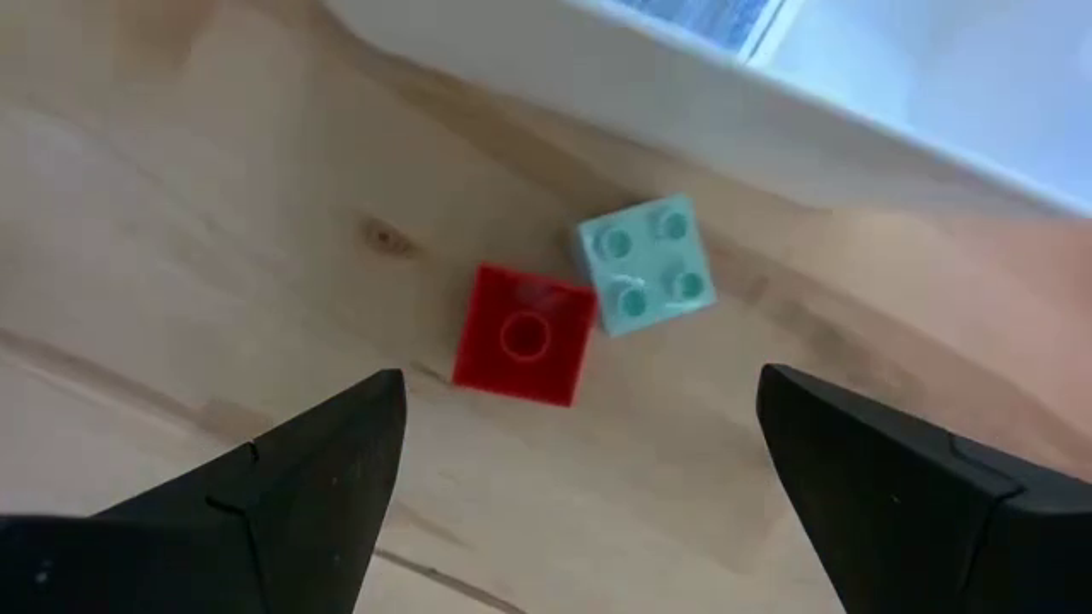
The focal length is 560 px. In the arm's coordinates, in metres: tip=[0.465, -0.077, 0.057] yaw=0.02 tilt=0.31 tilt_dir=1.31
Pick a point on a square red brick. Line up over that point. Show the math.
Square red brick: pixel (533, 312)
Spot straight below the gripper: (571, 367)
Error right in the picture ≈ -0.010 m
Error up in the picture ≈ 0.015 m
Picture right, in the arm's axes = (cos(yaw), sin(yaw)) = (cos(0.02), sin(0.02)) = (1.000, 0.020)
Picture up, in the arm's axes = (-sin(yaw), cos(yaw)) = (-0.020, 1.000)
Move = error right · picture right + error up · picture up = -0.010 · (1.000, 0.020) + 0.015 · (-0.020, 1.000) = (-0.010, 0.015) m
New position = tip + move = (0.465, -0.077) + (-0.010, 0.015) = (0.455, -0.062) m
Distance to move = √((-0.010)² + 0.015²) = 0.018 m
Lined up already (within 0.02 m)? 0.018 < 0.02, so yes
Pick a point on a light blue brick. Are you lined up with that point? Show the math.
Light blue brick: pixel (642, 254)
Spot straight below the gripper: (571, 367)
Error right in the picture ≈ 0.020 m
Error up in the picture ≈ 0.030 m
Picture right, in the arm's axes = (cos(yaw), sin(yaw)) = (cos(0.02), sin(0.02)) = (1.000, 0.020)
Picture up, in the arm's axes = (-sin(yaw), cos(yaw)) = (-0.020, 1.000)
Move = error right · picture right + error up · picture up = 0.020 · (1.000, 0.020) + 0.030 · (-0.020, 1.000) = (0.019, 0.030) m
New position = tip + move = (0.465, -0.077) + (0.019, 0.030) = (0.484, -0.047) m
Distance to move = √(0.019² + 0.030²) = 0.036 m
Lined up (within 0.02 m)? 0.036 ≥ 0.02, so no
